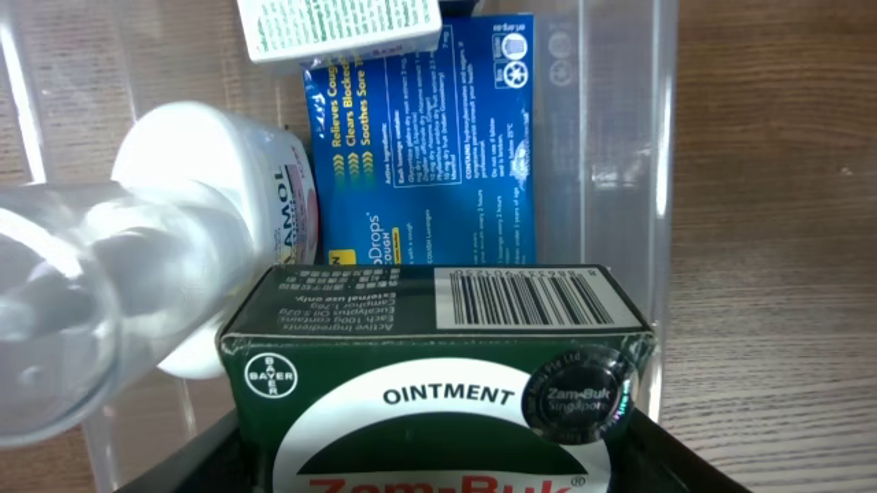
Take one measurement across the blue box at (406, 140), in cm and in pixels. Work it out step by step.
Actual size ≈ 7.6 cm
Edges: (313, 141), (531, 139)
Size in the image = √((531 − 313)² + (141 − 139)²) = 218 px
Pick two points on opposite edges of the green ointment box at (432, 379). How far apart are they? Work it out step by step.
Actual size ≈ 6.0 cm
Edges: (230, 379), (637, 379)
Size in the image = 637 − 230 = 407 px
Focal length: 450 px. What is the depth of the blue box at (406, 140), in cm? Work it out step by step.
Depth = focal length × actual size / size in the image = 450 × 7.6 / 218 = 15.7 cm
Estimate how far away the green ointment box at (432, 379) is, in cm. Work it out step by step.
Depth = focal length × actual size / size in the image = 450 × 6.0 / 407 = 6.6 cm
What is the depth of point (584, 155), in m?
0.20
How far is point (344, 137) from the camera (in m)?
0.15
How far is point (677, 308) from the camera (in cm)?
21.1
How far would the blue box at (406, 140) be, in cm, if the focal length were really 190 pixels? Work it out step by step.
Depth = focal length × actual size / size in the image = 190 × 7.6 / 218 = 6.6 cm
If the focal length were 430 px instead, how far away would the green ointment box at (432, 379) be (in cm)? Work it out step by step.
Depth = focal length × actual size / size in the image = 430 × 6.0 / 407 = 6.3 cm
